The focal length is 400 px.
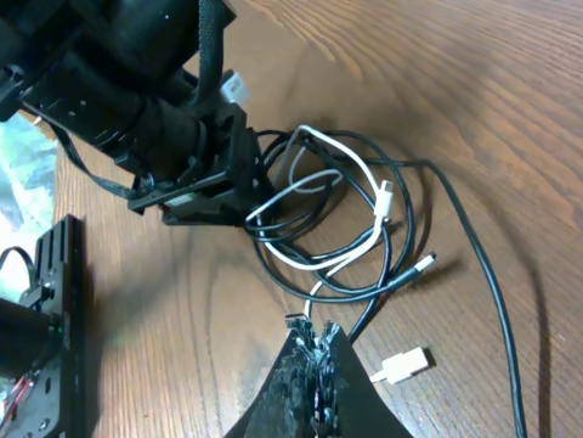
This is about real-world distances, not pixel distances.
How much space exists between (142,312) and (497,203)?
326 millimetres

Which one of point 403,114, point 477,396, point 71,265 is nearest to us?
point 477,396

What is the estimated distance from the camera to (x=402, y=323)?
9.83 inches

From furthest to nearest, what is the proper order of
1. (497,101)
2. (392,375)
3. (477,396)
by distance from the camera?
(497,101), (392,375), (477,396)

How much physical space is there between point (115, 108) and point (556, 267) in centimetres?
26.7

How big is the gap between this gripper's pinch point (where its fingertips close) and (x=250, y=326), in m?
0.22

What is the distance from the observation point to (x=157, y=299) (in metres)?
0.38

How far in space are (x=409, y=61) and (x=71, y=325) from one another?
42.9 cm

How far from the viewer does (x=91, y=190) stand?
0.59 metres

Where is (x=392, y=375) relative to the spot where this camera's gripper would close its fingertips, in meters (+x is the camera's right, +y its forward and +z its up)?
(0.058, 0.141, -0.060)

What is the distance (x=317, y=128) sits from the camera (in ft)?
1.31

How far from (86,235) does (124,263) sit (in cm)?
11.8

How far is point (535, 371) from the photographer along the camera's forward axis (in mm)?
200

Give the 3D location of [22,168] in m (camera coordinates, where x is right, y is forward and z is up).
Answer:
(-0.566, 0.846, 0.106)

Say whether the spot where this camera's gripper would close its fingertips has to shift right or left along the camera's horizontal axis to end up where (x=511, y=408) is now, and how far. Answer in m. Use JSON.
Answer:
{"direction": "right", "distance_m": 0.110}

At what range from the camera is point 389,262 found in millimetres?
269

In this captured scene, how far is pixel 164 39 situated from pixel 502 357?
25.0 centimetres

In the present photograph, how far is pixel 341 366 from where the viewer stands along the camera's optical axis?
76 millimetres

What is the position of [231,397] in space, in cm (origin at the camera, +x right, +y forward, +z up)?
(-4.3, 28.6, -12.8)

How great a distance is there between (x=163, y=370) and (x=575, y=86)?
15.26 inches

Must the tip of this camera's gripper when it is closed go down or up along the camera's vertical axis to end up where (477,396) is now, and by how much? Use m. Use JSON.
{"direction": "down", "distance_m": 0.061}

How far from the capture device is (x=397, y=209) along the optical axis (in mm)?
297

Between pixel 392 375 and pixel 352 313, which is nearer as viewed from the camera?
pixel 392 375

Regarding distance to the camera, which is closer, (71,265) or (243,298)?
(243,298)

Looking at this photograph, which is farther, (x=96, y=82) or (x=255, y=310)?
(x=255, y=310)

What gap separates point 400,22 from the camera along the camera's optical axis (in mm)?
424

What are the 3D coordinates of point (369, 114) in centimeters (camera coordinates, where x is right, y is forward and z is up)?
(7.4, 36.9, 9.8)
